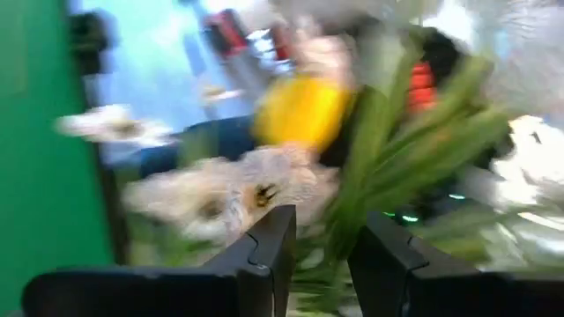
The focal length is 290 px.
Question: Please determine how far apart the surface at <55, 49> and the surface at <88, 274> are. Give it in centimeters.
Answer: 44.3 centimetres.

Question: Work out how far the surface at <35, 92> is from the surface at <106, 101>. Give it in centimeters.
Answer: 8.6 centimetres.

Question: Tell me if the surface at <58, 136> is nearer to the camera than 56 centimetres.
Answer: Yes.

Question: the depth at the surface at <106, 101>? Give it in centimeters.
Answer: 39.9 centimetres.

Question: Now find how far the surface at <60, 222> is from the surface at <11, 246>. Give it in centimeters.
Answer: 4.5 centimetres.

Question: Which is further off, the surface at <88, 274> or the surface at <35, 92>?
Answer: The surface at <35, 92>.

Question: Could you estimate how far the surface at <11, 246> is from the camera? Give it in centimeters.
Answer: 25.7 centimetres.

